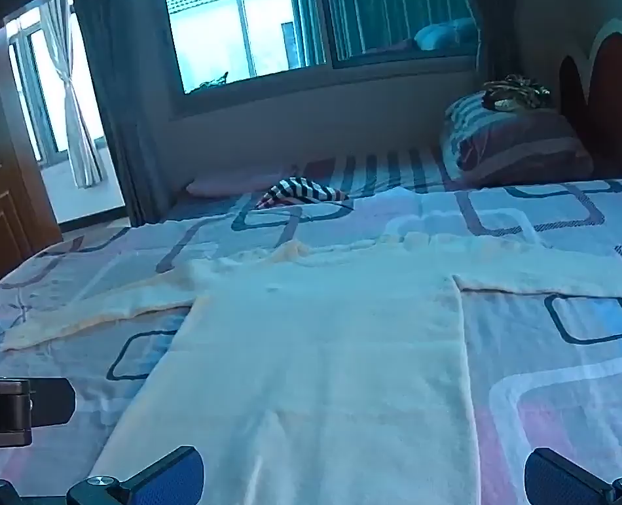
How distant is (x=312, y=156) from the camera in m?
2.436

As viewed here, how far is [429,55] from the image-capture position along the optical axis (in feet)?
7.462

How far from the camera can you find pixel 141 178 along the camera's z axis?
2.473 metres

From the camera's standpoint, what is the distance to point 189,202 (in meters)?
2.274

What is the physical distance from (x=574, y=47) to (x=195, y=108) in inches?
73.19

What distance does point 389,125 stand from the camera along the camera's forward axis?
233.8 cm

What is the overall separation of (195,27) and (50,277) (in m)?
2.225

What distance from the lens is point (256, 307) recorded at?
65.3cm

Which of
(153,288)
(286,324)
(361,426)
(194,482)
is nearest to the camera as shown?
(194,482)

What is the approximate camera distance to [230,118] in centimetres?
241.7

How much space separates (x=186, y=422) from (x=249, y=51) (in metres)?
2.635

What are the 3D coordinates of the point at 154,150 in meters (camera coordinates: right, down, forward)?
(-0.838, -0.564, 2.495)

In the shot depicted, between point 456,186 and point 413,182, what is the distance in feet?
0.587

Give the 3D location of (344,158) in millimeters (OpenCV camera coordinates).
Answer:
(156, -467, 2394)

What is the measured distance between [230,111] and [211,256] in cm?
171.9

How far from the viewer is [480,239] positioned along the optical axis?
2.358 feet

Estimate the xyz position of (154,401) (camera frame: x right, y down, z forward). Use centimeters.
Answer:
(-17.4, 15.6, 49.7)

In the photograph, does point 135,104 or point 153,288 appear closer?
point 153,288

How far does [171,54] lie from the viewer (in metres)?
2.393

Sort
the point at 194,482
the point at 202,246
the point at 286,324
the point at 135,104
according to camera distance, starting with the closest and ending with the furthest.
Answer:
the point at 194,482 → the point at 286,324 → the point at 202,246 → the point at 135,104

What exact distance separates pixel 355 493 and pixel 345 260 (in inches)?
16.96

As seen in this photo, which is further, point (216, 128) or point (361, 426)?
point (216, 128)

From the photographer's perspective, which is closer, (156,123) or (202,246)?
(202,246)
